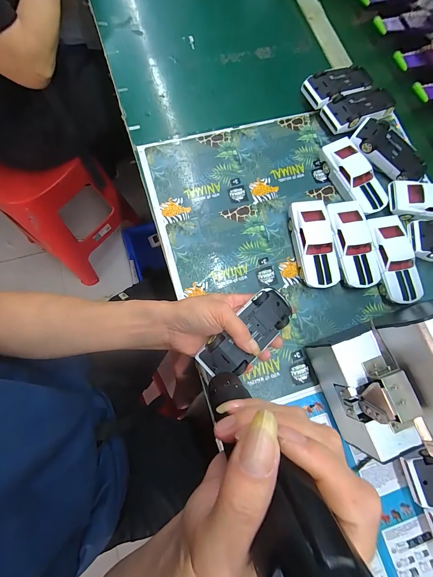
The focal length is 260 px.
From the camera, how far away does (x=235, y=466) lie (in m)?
0.114

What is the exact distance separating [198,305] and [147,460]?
346 millimetres

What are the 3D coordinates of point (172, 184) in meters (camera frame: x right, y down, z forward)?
(-0.069, -0.164, 0.414)

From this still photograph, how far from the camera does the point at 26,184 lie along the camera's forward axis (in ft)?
2.215

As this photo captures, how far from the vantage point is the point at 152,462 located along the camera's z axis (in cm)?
46.1

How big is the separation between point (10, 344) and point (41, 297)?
0.212 feet

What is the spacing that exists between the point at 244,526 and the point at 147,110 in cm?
53.6

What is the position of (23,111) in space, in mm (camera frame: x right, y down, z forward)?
(-429, -395, 586)

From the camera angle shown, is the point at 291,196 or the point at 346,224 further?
the point at 291,196

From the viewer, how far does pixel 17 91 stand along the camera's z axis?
54.5 centimetres

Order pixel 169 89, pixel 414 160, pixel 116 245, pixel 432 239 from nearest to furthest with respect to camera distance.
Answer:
pixel 432 239
pixel 414 160
pixel 169 89
pixel 116 245

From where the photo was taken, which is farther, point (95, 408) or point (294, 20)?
point (294, 20)

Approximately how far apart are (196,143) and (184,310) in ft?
0.993

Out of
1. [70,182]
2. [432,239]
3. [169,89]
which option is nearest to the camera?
[432,239]

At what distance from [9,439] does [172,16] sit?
27.98 inches

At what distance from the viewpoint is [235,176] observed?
16.66 inches

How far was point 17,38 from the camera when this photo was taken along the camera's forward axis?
425mm

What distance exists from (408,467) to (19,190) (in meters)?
0.935

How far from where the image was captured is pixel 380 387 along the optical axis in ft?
0.853

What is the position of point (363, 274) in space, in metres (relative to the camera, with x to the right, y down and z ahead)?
(0.207, -0.019, 0.371)

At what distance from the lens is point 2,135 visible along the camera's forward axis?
2.046 feet

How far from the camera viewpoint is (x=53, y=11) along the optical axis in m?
0.463

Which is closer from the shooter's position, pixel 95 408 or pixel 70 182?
pixel 95 408
